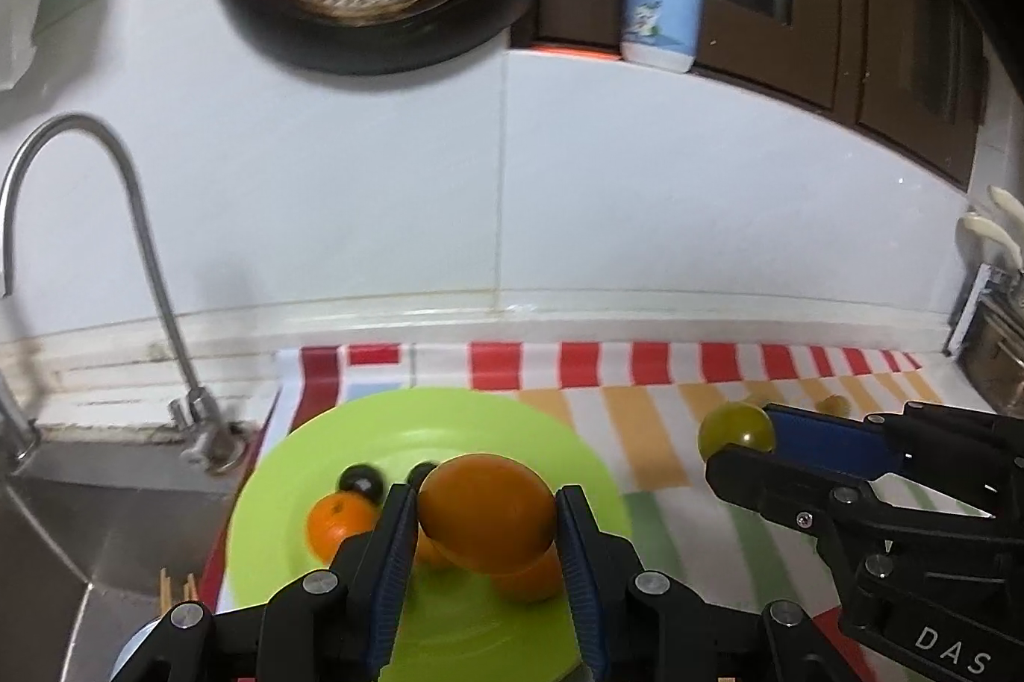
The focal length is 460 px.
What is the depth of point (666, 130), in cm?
28.5
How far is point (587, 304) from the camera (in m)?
0.37
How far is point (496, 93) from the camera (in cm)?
26.3
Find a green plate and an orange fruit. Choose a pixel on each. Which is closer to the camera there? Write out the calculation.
Green plate: pixel (472, 653), depth: about 18.3 cm
Orange fruit: pixel (488, 512), depth: about 10.7 cm
Comparison: 10.7 < 18.3
Closer to the camera: orange fruit
